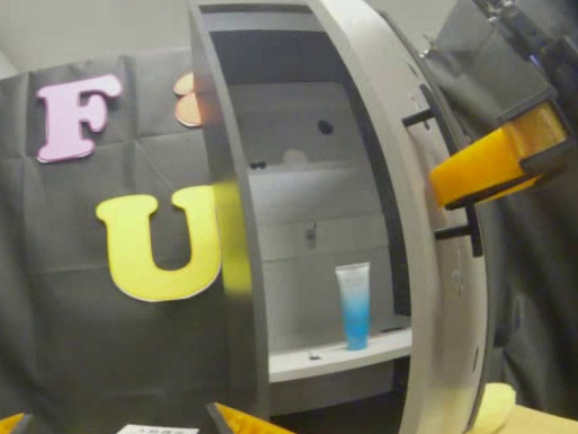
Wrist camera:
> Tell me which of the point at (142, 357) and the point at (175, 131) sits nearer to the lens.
point at (142, 357)
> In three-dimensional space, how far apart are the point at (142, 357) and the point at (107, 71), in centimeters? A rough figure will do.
105
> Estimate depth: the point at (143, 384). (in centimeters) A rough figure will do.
76
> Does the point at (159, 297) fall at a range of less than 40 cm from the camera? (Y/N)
N
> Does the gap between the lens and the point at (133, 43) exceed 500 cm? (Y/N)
N
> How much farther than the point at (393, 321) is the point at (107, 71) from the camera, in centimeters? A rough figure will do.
32
